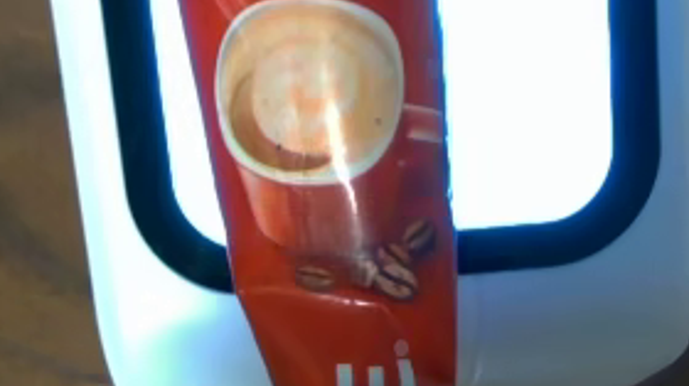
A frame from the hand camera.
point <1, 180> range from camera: 0.182 meters
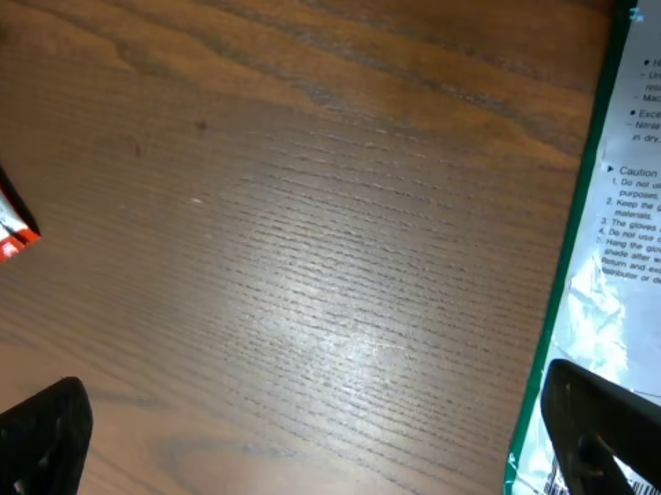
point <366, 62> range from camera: 0.173 meters
